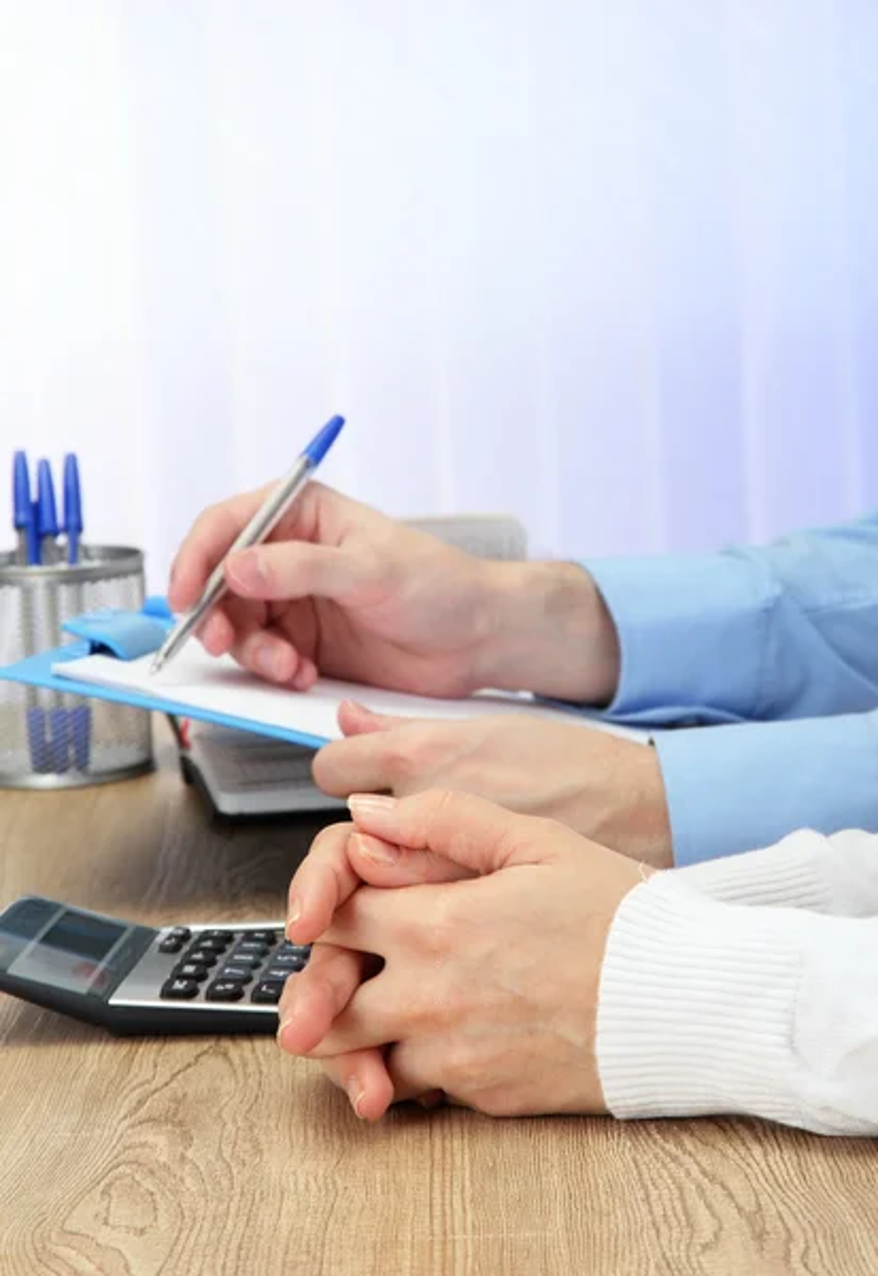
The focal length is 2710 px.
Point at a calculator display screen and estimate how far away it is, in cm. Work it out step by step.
Position in the image: (83, 936)
Opposite edges: (41, 936), (120, 936)
Apparent span = 120 − 41 = 79 px
Physical span ≈ 3.0 cm
Distance from the camera = focal length × physical span / apparent span = 2710 × 3.0 / 79 = 102.9 cm
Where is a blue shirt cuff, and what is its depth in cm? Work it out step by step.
Position in the image: (687, 636)
Opposite edges: (655, 558), (719, 722)
Apparent span = √((719 − 655)² + (722 − 558)²) = 176 px
Physical span ≈ 8.9 cm
Distance from the camera = focal length × physical span / apparent span = 2710 × 8.9 / 176 = 137.0 cm
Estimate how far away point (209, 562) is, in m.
1.34
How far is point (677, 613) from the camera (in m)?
1.37
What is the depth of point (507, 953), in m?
0.91
